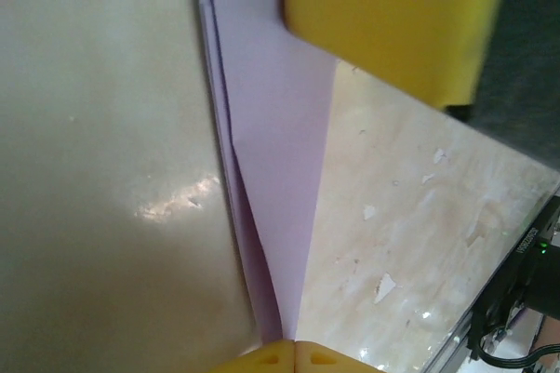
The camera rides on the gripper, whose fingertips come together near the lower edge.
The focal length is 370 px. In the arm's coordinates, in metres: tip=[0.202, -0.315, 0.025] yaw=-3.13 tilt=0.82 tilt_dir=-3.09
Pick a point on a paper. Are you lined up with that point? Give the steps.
Paper: at (272, 79)
Going straight down, the gripper lands at: (267, 340)
Offset right in the picture ≈ 0.004 m
Offset up in the picture ≈ 0.067 m
Picture right, in the arm's axes = (cos(yaw), sin(yaw)) = (cos(-3.13), sin(-3.13)) = (-1.000, -0.012)
Picture up, in the arm's axes = (-sin(yaw), cos(yaw)) = (0.012, -1.000)
Move = offset right × picture right + offset up × picture up = 0.004 × (-1.000, -0.012) + 0.067 × (0.012, -1.000) = (-0.003, -0.067) m
New position = tip + move = (0.202, -0.315) + (-0.003, -0.067) = (0.199, -0.382) m
Distance to move = √((-0.003)² + (-0.067)²) = 0.067 m
Lined up (within 0.02 m)? 0.067 ≥ 0.02, so no
